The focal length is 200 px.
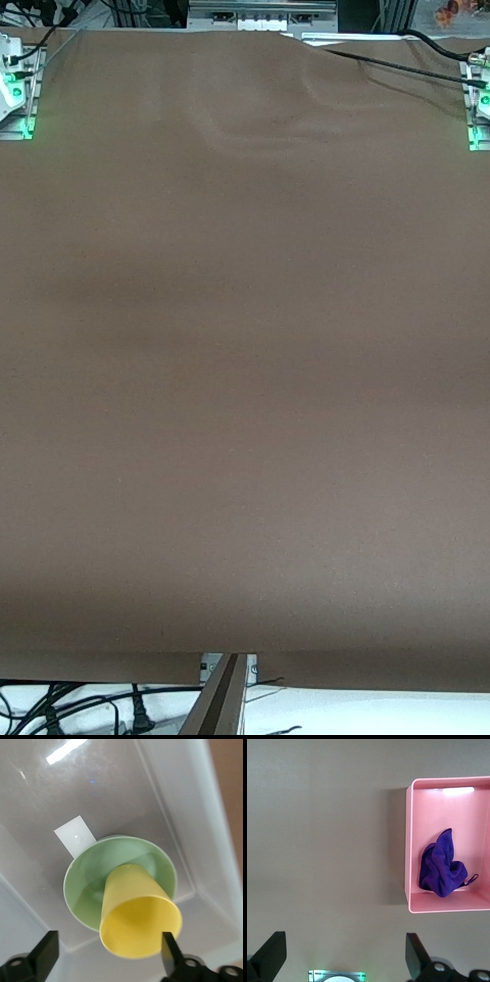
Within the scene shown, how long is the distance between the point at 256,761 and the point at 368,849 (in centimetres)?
36.6

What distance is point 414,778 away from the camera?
52.7 centimetres

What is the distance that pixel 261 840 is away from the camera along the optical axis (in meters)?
0.557

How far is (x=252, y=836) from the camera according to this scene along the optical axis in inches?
21.80

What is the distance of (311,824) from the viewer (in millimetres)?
549

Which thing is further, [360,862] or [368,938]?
[368,938]

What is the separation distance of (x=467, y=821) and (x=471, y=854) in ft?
0.309

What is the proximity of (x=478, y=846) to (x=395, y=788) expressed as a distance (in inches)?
11.06

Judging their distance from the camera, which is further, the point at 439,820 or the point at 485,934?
the point at 485,934

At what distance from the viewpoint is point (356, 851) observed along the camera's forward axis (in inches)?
22.58

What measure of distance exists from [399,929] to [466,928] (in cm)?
21.1

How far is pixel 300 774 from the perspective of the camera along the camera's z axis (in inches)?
20.30

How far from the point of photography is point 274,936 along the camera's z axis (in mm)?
137

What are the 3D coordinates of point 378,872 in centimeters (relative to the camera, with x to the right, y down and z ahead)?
(2.7, 3.4, 59.2)

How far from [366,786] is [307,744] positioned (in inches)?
6.98

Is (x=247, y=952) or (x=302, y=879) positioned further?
(x=247, y=952)

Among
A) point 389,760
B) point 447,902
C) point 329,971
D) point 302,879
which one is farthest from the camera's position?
point 329,971

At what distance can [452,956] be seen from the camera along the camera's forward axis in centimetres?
67.5

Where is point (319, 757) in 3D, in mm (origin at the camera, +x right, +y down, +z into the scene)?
(-122, -259, 507)

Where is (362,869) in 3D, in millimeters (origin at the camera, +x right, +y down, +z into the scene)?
(-17, 26, 588)

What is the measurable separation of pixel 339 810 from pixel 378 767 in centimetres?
14.8

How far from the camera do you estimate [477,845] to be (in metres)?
0.577

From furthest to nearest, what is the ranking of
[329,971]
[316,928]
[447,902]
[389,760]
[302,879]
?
[329,971] → [316,928] → [302,879] → [447,902] → [389,760]
